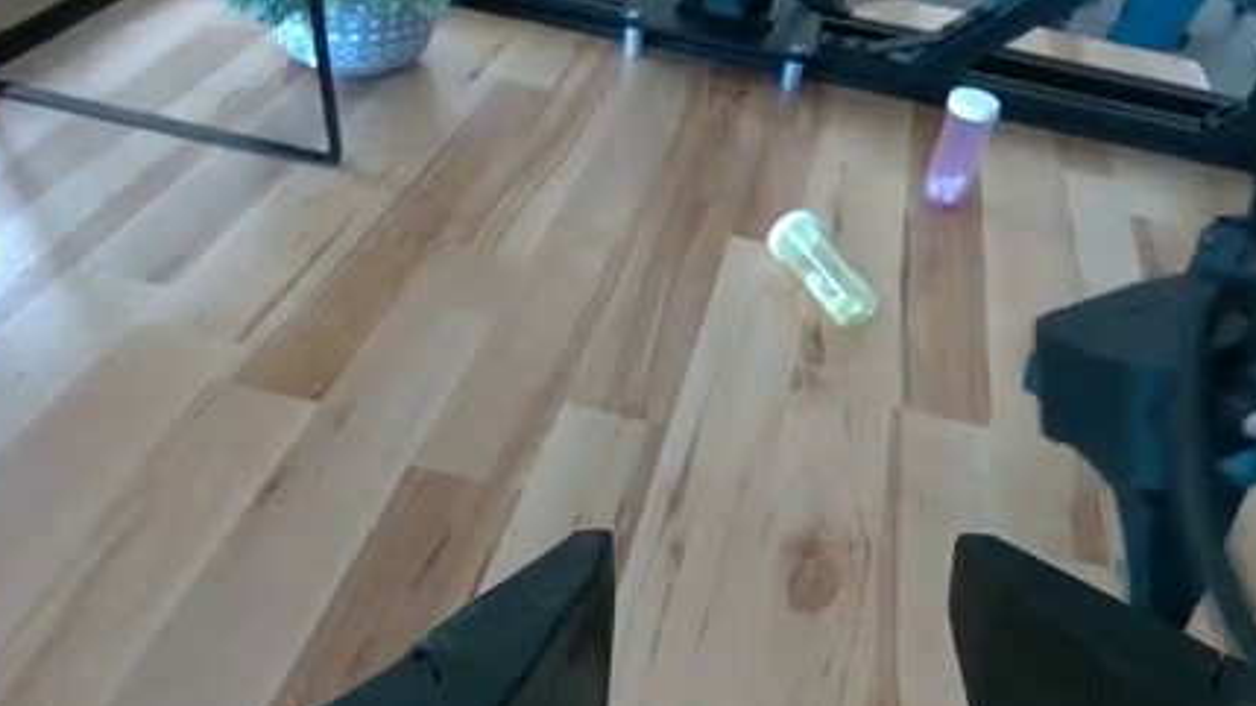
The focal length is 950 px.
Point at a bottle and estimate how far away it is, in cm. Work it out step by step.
Pixel: (803, 250)
Endpoints: (779, 218), (868, 316)
Span in the image = sqrt((868 - 779)^2 + (316 - 218)^2) = 132 px
Actual span ≈ 6.4 cm
Depth = focal length * actual span / span in the image = 950 * 6.4 / 132 = 46.1 cm
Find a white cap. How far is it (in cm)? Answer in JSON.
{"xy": [973, 101], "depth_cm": 50.2}
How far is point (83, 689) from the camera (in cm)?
27.1
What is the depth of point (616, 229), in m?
0.475
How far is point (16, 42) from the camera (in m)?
0.528
